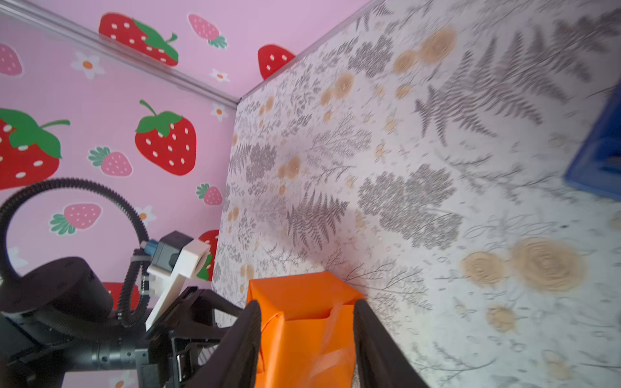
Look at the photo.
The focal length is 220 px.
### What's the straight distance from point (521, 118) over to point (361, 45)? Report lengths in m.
0.253 metres

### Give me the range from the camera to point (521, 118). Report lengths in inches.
7.8 inches

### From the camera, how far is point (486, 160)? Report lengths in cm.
21.3 centimetres

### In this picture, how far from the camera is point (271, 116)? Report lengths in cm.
56.1 centimetres

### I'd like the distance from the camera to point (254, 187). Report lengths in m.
0.573 metres

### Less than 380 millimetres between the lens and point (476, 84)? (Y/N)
Y

